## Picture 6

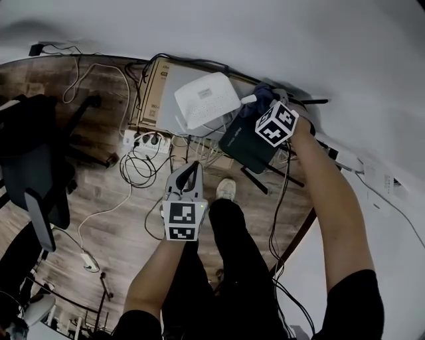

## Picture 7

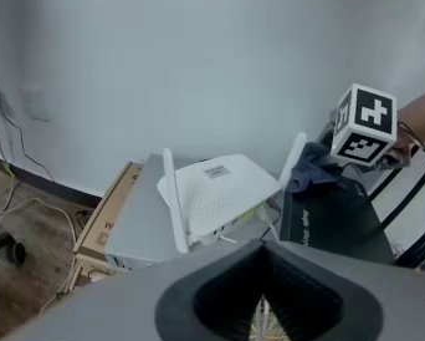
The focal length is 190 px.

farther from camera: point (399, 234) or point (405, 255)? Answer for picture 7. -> point (399, 234)
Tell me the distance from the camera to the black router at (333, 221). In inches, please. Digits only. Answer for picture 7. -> 9.5
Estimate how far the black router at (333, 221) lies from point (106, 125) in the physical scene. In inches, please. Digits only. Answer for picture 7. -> 20.1
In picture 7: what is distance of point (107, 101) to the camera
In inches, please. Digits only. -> 15.6
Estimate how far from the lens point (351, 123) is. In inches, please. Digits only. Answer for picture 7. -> 6.5
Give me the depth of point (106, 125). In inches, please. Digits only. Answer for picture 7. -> 17.2
